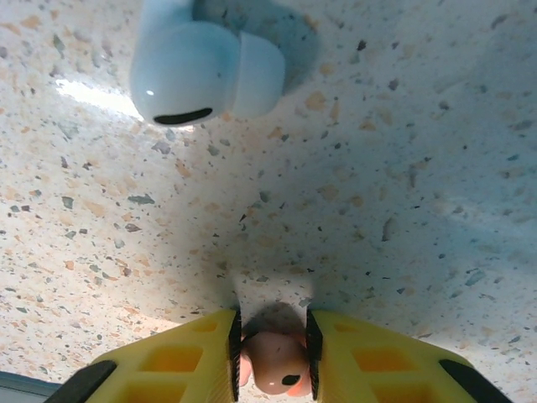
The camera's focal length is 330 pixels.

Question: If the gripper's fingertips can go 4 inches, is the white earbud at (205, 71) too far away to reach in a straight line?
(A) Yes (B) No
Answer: B

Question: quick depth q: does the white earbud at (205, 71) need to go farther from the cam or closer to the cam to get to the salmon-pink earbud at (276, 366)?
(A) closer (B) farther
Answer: B

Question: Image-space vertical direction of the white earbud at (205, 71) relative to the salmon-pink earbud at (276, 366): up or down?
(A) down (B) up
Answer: B

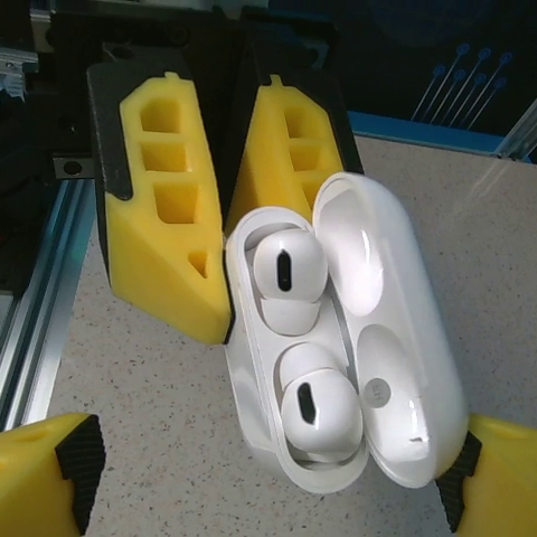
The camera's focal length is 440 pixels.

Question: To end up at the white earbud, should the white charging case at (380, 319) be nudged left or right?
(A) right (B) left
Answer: B

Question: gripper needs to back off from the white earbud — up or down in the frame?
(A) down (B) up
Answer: A

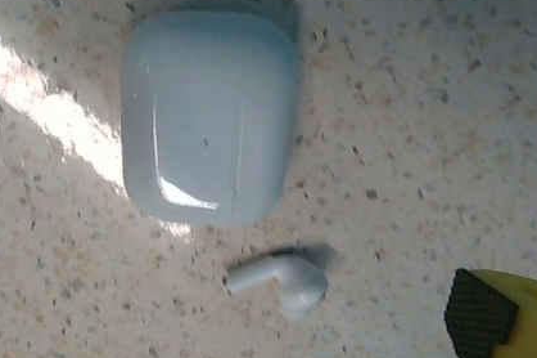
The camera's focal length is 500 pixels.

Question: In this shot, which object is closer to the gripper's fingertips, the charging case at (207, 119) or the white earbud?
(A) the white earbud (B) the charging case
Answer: B

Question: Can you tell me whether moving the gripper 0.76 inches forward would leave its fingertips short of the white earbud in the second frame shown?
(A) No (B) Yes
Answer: A

